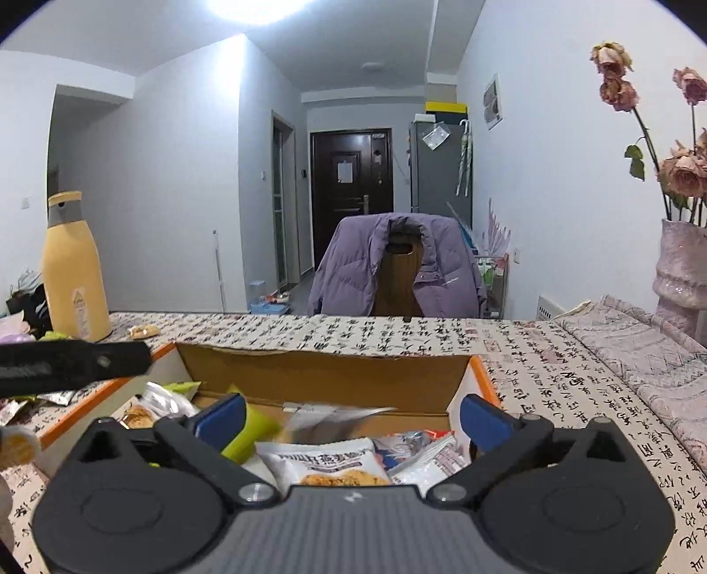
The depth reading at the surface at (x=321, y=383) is 13 in.
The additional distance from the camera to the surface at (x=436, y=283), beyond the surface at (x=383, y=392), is 30 in.
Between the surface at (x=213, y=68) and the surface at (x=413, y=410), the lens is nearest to the surface at (x=413, y=410).
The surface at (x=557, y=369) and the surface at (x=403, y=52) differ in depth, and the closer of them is the surface at (x=557, y=369).
